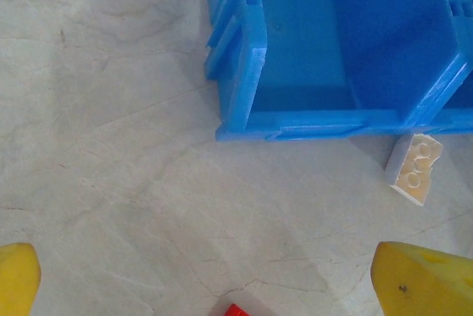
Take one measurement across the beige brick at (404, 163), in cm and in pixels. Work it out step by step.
Physical span ≈ 3.7 cm
Endpoints: (389, 159), (430, 172)
Apparent span = √((430 − 389)² + (172 − 159)²) = 43 px
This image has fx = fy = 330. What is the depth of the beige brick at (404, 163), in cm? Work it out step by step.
Distance from the camera = focal length × physical span / apparent span = 330 × 3.7 / 43 = 28.4 cm
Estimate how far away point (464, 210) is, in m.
0.32
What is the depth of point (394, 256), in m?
0.08
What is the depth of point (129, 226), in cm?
25.2
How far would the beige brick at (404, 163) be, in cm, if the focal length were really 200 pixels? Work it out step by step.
Distance from the camera = focal length × physical span / apparent span = 200 × 3.7 / 43 = 17.2 cm
